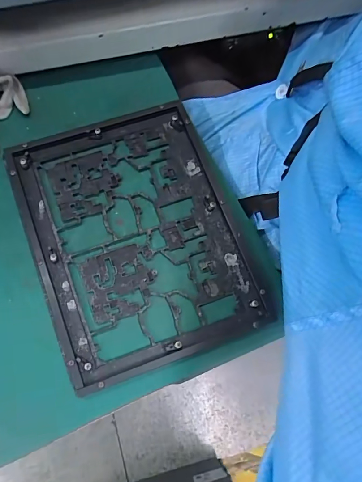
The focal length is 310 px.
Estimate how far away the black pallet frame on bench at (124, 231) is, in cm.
41.0
